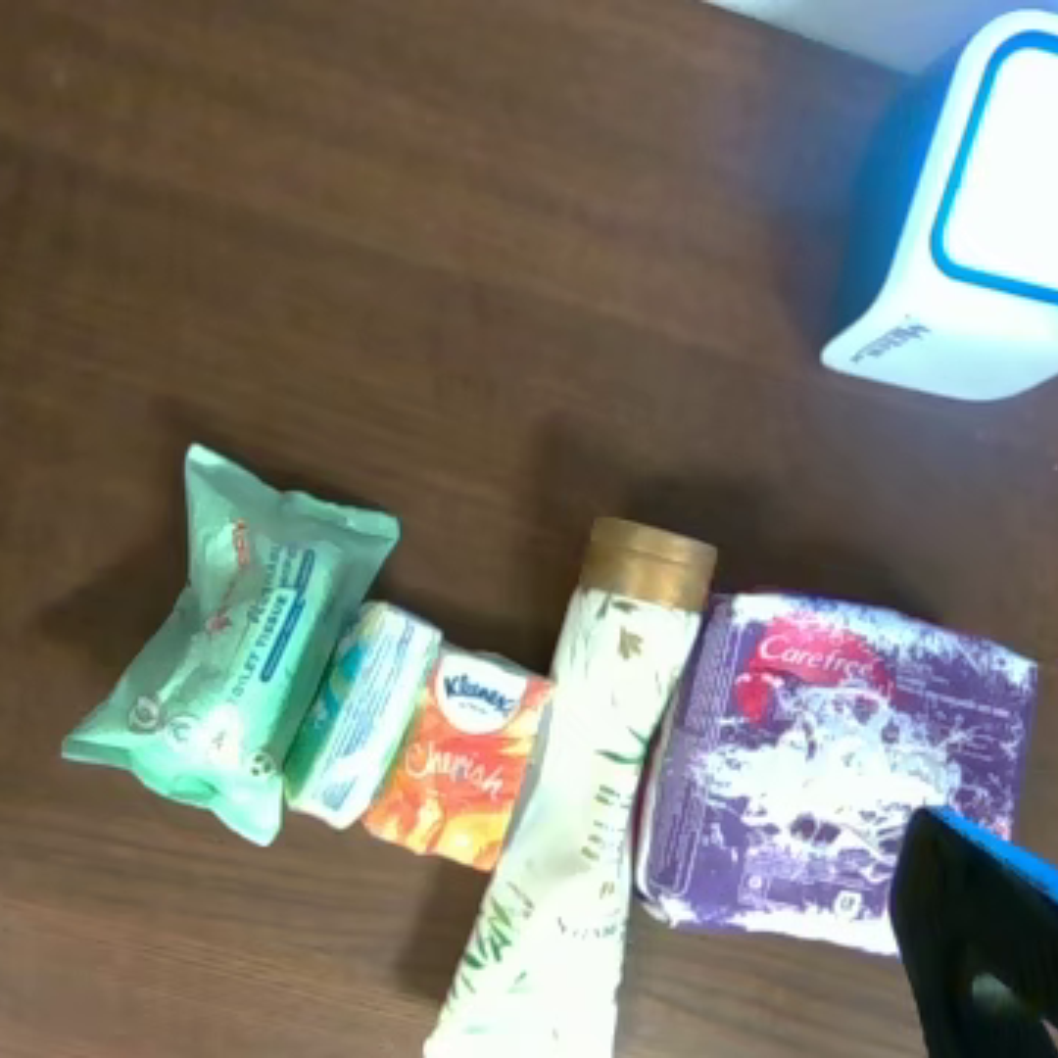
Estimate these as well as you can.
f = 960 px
Judging from the image, the orange Kleenex pack at column 448, row 794 is about 7.4 cm long.
In this image, the depth of the purple pack at column 847, row 721 is roughly 33.5 cm.
Measured across, the orange Kleenex pack at column 448, row 794 comes to 4.6 cm.
